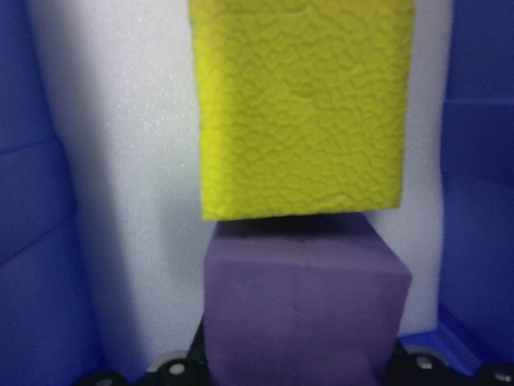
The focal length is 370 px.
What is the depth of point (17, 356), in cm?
11.7
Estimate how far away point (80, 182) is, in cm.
15.9
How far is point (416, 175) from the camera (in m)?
0.173
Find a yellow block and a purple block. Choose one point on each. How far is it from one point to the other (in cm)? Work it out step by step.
Yellow block: at (302, 78), depth ≈ 9.9 cm
Purple block: at (306, 293), depth ≈ 10.2 cm
Gap in the image plane ≈ 5.8 cm
Depth gap = 10.2 − 9.9 = 0.3 cm
Straight-line distance = √(gap in the image plane² + depth gap²) = √(5.8² + 0.3²) = 5.8 cm
